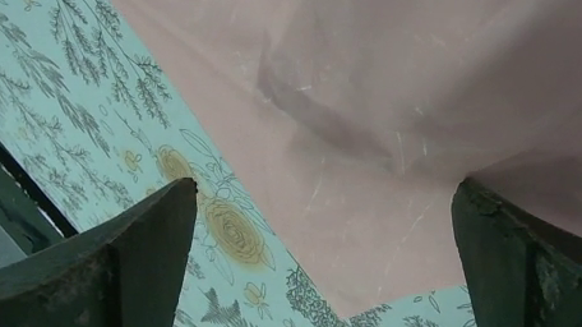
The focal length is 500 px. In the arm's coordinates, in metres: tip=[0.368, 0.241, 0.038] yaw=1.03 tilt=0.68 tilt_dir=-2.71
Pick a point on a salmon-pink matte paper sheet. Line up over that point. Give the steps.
Salmon-pink matte paper sheet: pixel (389, 12)
Where the gripper would land: (359, 157)
Gap right in the picture ≈ 0.007 m
Gap up in the picture ≈ 0.050 m
Picture right, in the arm's axes = (cos(yaw), sin(yaw)) = (cos(1.03), sin(1.03)) = (0.515, 0.857)
Picture up, in the arm's axes = (-sin(yaw), cos(yaw)) = (-0.857, 0.515)
Move = gap right × picture right + gap up × picture up = 0.007 × (0.515, 0.857) + 0.050 × (-0.857, 0.515) = (-0.039, 0.032) m
Target = tip + move = (0.368, 0.241) + (-0.039, 0.032) = (0.329, 0.273) m
Length of the move = √((-0.039)² + 0.032²) = 0.050 m
Lined up to begin with (within 0.02 m)? 0.050 ≥ 0.02, so no
